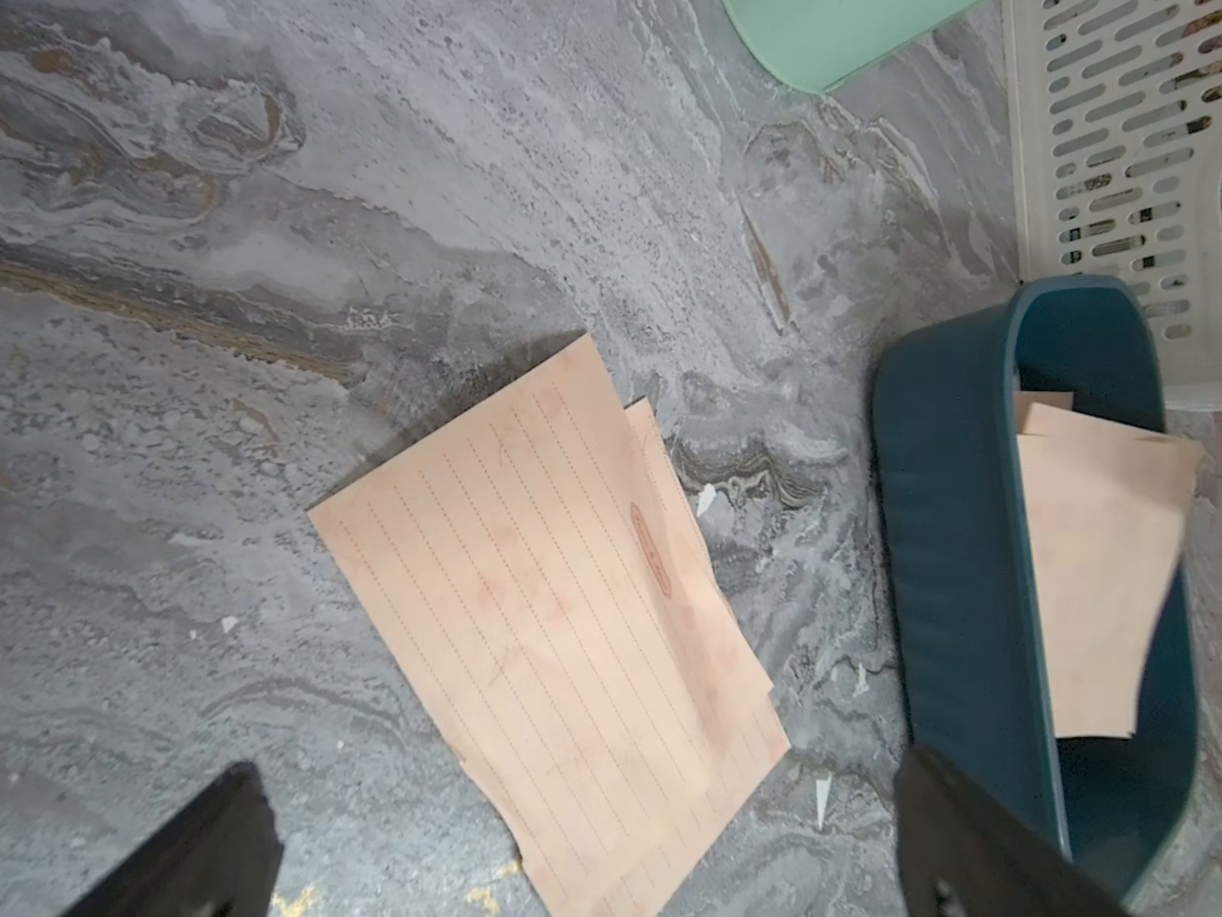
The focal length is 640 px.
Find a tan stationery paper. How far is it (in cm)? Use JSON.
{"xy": [520, 552], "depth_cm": 19.6}
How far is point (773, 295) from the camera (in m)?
0.266
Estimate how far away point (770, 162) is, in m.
0.271
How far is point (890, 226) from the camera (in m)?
0.314
